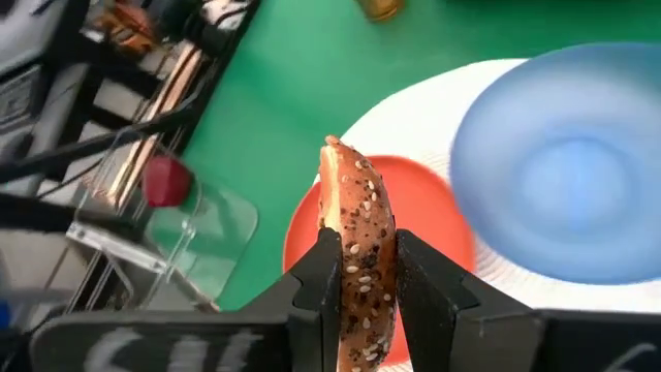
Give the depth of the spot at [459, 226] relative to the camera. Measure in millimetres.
Its depth is about 318mm.
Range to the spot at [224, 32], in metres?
I'd say 0.593m.
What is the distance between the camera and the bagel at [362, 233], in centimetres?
That's 10.3cm.
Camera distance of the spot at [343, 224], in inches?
The depth is 4.1in.
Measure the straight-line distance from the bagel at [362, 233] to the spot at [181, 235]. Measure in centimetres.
Around 50.3cm.
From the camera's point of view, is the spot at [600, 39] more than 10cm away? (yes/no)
Yes
